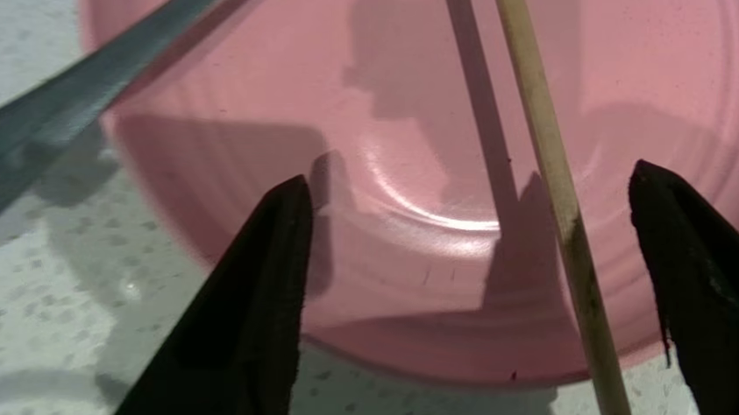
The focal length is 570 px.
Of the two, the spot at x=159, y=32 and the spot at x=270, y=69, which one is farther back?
spot at x=270, y=69

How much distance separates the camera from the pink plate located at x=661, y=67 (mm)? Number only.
174

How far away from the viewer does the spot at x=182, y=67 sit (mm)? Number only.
172

